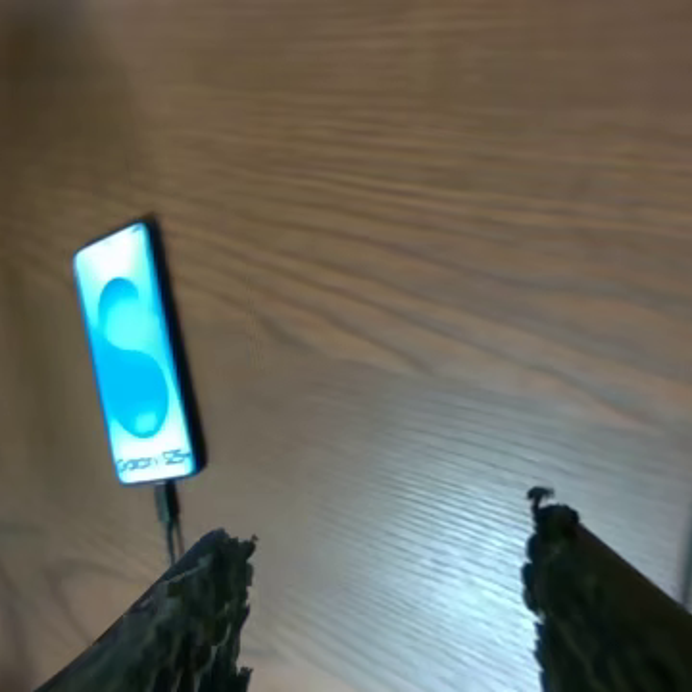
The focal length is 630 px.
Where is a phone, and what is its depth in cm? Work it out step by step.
Location: (131, 323)
Endpoints: (113, 234), (164, 478)
Size in pixels = √((164 - 113)² + (478 - 234)²) = 249 px
Actual size ≈ 15.4 cm
Distance from the camera = focal length × actual size / size in pixels = 630 × 15.4 / 249 = 39.0 cm
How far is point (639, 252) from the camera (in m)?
0.251
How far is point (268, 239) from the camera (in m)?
0.339
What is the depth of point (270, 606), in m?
0.357
